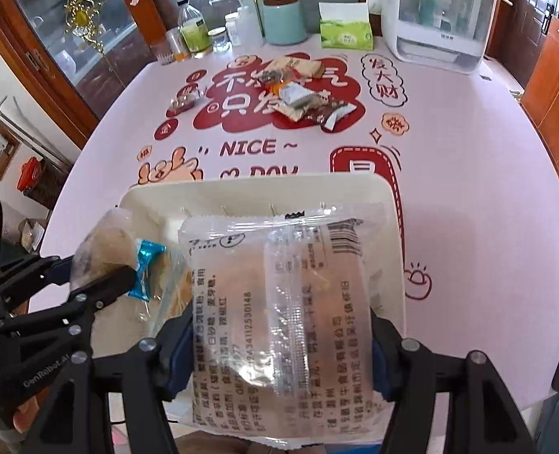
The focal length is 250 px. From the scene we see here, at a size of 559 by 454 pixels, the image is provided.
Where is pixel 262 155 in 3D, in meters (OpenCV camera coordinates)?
(-0.026, -0.110, 0.376)

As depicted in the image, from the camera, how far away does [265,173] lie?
0.359 meters

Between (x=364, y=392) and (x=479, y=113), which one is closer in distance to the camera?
(x=364, y=392)

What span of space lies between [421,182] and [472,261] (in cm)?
13.3

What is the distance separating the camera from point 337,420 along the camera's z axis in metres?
0.072

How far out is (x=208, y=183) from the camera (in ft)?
0.875

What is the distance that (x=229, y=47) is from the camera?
1.910 feet

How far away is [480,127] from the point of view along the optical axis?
0.343m

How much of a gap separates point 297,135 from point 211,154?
0.143m

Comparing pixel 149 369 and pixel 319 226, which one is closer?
pixel 149 369

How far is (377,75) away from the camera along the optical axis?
0.434 meters

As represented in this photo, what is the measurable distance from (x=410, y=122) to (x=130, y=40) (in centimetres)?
196.4

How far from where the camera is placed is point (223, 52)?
576mm

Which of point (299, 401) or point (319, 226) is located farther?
point (319, 226)

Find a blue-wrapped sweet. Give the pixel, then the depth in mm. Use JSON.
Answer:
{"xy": [146, 261], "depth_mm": 268}

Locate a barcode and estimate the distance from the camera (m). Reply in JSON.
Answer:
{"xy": [345, 238], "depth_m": 0.099}

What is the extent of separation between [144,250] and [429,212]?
37.0cm

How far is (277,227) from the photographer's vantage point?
0.108 m

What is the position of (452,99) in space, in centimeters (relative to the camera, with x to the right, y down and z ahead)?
(35.9, -26.4, 38.1)
